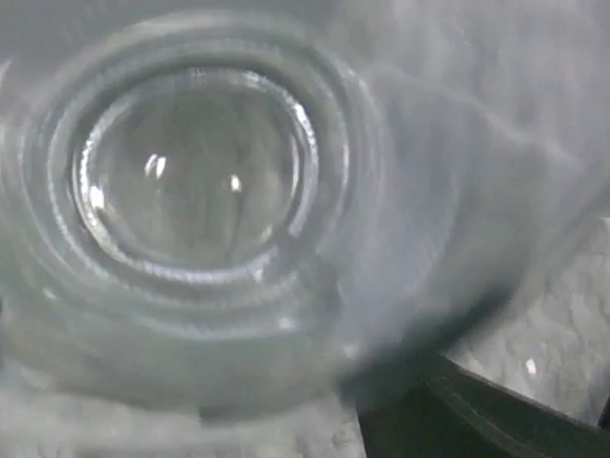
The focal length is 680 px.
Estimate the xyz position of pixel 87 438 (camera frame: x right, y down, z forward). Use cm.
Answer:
(-6.3, 6.1, 18.7)

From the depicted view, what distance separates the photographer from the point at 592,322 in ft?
0.704

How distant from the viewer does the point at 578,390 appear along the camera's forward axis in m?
0.213

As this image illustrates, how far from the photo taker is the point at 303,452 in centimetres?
19.8

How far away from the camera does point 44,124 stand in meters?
0.185

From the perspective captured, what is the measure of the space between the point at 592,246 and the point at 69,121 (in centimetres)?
15.8

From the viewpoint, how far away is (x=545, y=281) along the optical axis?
8.38 inches

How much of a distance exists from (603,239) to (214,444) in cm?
12.9

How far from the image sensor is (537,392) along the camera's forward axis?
0.692 ft

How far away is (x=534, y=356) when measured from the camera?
211mm

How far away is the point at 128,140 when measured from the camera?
0.627ft

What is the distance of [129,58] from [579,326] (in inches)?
6.11

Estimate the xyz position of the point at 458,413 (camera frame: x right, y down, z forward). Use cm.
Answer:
(2.0, 2.4, 9.2)

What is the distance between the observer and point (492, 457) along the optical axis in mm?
81

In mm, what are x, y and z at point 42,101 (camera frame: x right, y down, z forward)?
(-76, -37, 186)
